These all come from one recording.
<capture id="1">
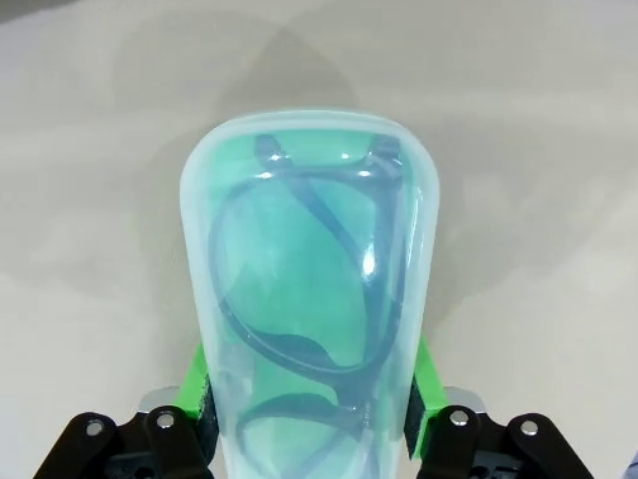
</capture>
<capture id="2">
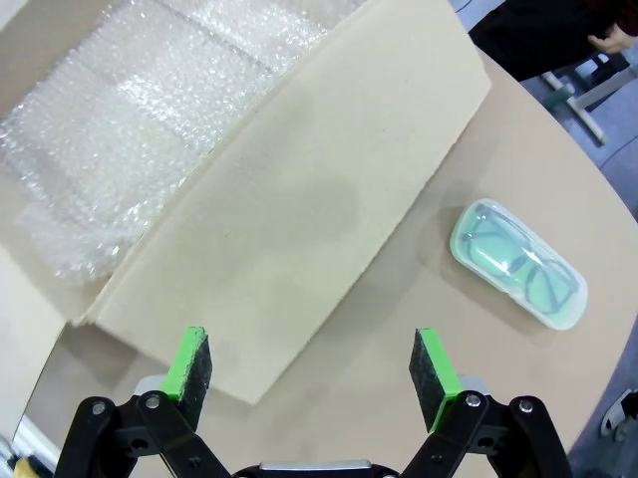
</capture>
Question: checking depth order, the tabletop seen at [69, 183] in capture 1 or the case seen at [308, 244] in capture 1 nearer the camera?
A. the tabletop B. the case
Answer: B

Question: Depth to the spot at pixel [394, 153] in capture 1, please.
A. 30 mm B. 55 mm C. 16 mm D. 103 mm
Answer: D

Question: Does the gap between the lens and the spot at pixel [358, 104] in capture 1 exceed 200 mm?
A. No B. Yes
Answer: A

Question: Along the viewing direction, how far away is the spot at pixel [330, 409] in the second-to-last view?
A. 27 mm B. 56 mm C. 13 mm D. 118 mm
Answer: D

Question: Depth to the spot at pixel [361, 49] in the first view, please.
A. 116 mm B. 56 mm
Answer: A

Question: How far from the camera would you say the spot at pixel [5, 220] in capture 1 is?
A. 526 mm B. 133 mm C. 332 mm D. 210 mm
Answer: B

